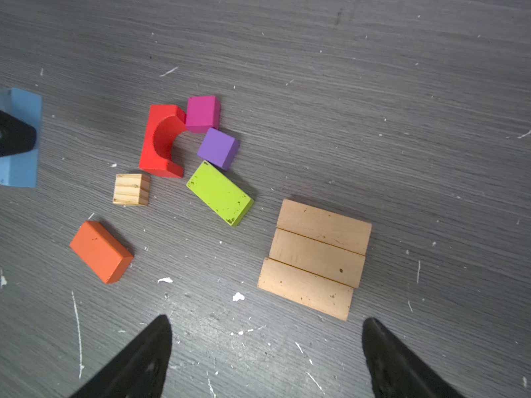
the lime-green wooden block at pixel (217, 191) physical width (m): 0.029
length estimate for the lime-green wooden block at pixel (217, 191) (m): 0.062
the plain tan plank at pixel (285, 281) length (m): 0.074
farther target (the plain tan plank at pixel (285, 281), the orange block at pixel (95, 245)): orange block
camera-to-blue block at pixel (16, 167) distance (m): 0.148
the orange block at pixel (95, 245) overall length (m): 0.063
